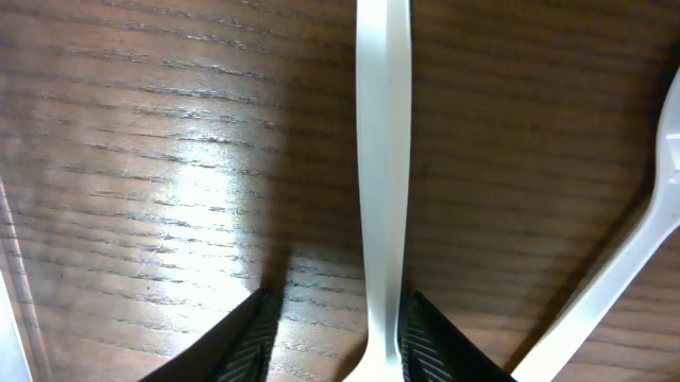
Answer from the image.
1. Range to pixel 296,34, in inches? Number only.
2.8
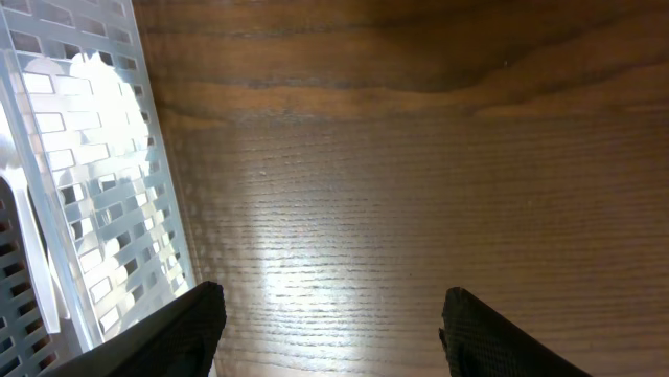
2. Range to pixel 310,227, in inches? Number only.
8.1
